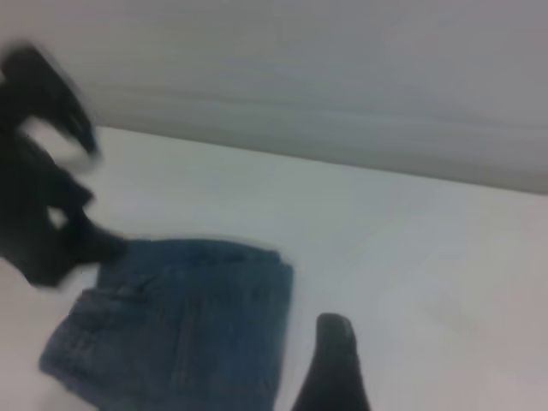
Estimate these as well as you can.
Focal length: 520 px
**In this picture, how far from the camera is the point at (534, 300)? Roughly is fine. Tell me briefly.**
Measured from the camera, the point at (534, 300) is 63 centimeters away.

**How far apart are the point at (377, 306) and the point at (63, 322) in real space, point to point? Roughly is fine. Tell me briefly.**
The distance from the point at (377, 306) to the point at (63, 322) is 40 centimeters.

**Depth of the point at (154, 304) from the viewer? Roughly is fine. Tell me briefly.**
Along the camera's viewing axis, the point at (154, 304) is 67 centimeters out.

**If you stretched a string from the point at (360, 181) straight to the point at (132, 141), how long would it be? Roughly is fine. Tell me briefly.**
Measured point to point, the point at (360, 181) and the point at (132, 141) are 37 centimeters apart.

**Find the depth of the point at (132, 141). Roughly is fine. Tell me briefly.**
The distance from the camera to the point at (132, 141) is 84 centimeters.

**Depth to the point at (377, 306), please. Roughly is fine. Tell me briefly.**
Measured from the camera, the point at (377, 306) is 65 centimeters away.

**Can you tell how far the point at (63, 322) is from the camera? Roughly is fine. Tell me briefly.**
The point at (63, 322) appears at a camera distance of 68 centimeters.

